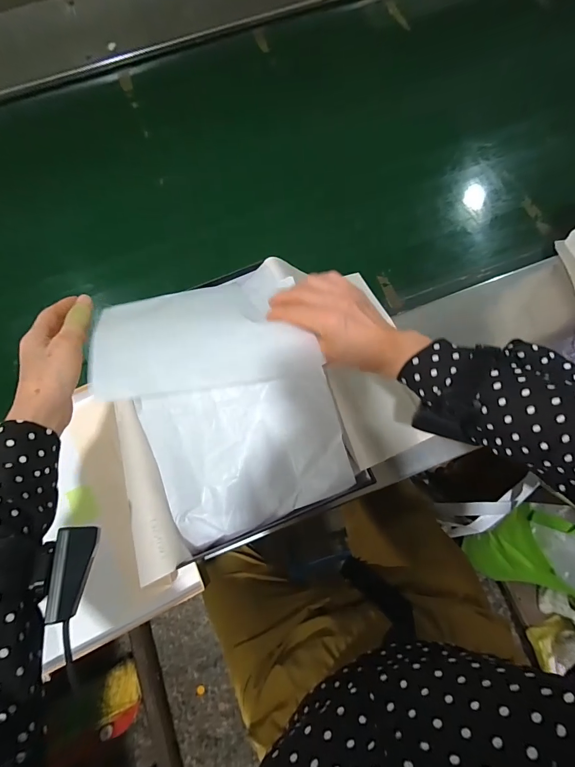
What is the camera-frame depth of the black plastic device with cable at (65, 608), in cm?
29.5
